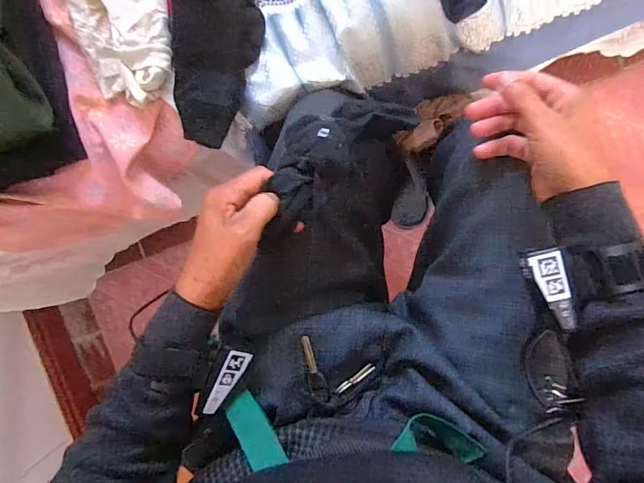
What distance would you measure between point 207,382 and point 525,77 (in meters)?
0.392

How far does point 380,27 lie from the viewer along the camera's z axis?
46.6 centimetres

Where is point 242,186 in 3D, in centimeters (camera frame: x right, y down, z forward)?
(-7.0, -5.0, 38.3)

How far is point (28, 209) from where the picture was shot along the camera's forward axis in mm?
546

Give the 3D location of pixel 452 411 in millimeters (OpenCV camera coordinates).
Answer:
(124, 158, 418)

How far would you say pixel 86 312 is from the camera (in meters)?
1.116

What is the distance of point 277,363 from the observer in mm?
443

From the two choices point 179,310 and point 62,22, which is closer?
point 179,310

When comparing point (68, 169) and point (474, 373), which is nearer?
point (474, 373)

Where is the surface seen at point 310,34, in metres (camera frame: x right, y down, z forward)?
(-0.012, -0.240, 0.481)

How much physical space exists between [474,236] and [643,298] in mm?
162

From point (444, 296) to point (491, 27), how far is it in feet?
1.045

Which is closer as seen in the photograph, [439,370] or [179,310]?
[179,310]

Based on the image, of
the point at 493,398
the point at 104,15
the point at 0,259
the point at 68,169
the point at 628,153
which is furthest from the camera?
the point at 628,153

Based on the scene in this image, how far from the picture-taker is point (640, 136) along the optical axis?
0.890m

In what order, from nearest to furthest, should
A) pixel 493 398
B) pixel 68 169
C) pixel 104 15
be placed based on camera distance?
pixel 493 398 → pixel 104 15 → pixel 68 169

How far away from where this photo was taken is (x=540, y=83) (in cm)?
36.3

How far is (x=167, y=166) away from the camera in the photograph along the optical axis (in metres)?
0.552

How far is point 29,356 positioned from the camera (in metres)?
0.986

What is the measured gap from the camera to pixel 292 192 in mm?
386

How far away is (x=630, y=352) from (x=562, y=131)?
0.174 meters

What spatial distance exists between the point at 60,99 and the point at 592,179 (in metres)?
0.558

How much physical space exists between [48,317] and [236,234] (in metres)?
0.873
